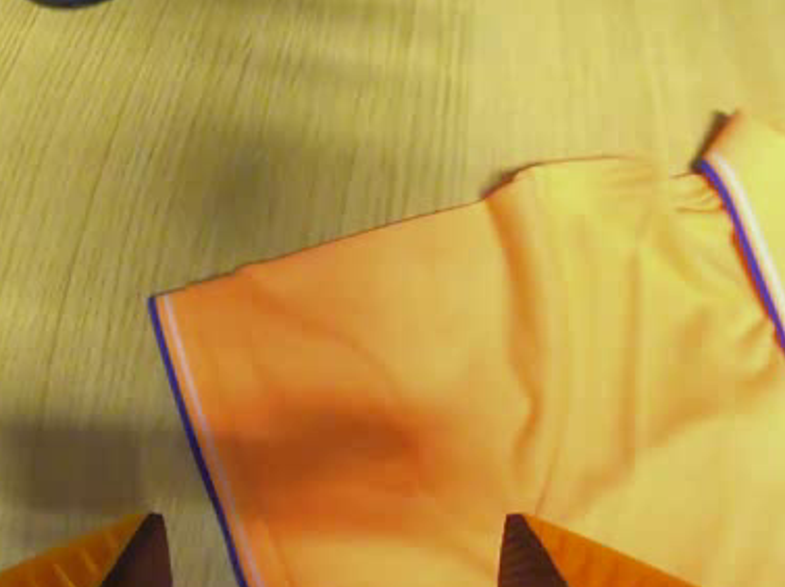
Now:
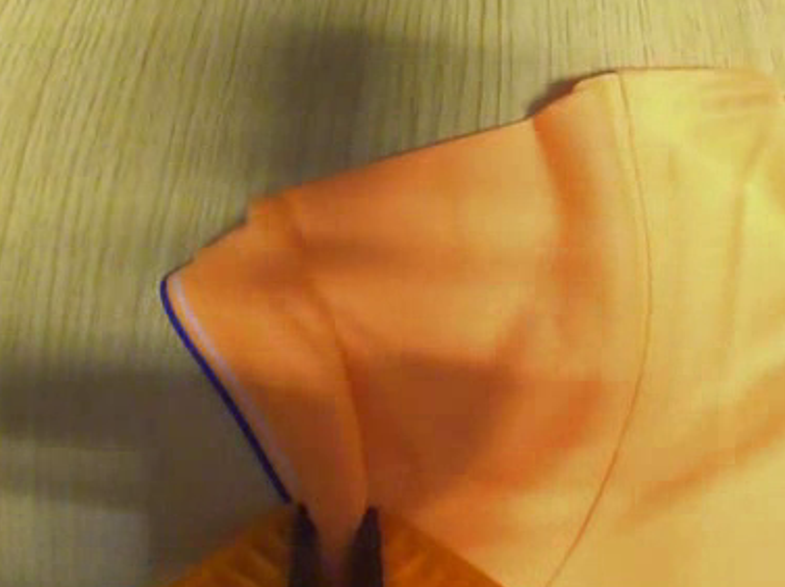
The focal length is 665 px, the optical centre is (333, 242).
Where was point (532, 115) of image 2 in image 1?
[483, 198]
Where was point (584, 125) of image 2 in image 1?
[522, 206]
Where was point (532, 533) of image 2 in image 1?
[471, 493]
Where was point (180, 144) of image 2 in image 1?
[217, 193]
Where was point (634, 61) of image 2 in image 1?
[558, 151]
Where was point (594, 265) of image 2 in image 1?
[518, 297]
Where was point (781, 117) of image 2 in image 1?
[668, 193]
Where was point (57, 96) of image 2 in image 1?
[120, 147]
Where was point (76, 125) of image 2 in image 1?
[135, 171]
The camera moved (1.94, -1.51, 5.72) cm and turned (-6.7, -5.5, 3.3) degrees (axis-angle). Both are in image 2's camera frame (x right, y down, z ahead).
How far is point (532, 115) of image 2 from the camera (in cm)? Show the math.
Same point in image 1: (483, 198)
Lens distortion: too large to triangulate
Depth ≈ 17.3 cm
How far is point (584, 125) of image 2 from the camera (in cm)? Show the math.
Same point in image 1: (522, 206)
Lens distortion: too large to triangulate
Depth ≈ 16.8 cm
